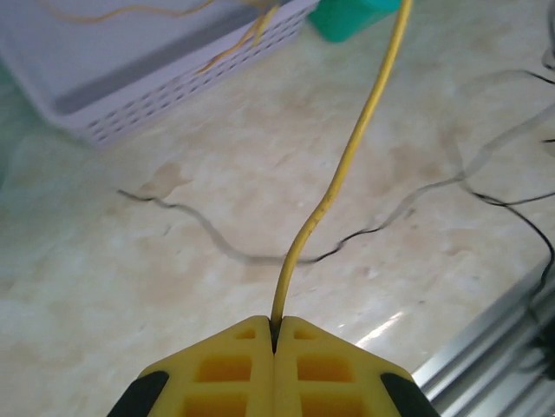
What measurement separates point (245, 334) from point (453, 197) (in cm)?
35.8

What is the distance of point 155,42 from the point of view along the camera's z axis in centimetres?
32.9

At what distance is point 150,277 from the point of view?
0.292m

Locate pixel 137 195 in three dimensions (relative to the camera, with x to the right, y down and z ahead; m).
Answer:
(-0.119, -0.014, 0.302)

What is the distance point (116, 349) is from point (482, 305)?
0.357 meters

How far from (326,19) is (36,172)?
30.7 centimetres

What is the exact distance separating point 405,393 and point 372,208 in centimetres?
30.3

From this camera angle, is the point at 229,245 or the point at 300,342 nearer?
the point at 300,342

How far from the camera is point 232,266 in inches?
12.14

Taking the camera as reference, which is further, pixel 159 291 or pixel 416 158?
pixel 416 158

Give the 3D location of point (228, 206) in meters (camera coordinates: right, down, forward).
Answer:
(-0.040, -0.005, 0.317)

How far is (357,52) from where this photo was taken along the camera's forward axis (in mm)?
381

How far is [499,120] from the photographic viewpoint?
40.6cm

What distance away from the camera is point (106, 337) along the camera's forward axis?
0.905ft

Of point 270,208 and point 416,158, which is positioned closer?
point 270,208

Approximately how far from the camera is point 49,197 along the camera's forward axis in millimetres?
286

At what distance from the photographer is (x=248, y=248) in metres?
0.314
